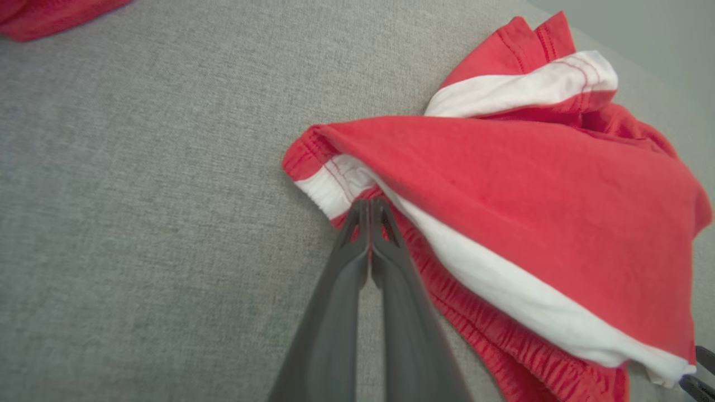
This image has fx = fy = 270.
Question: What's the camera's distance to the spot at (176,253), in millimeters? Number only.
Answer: 106

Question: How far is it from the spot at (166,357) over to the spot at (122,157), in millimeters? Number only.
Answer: 81

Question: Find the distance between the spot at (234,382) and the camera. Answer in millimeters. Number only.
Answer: 102

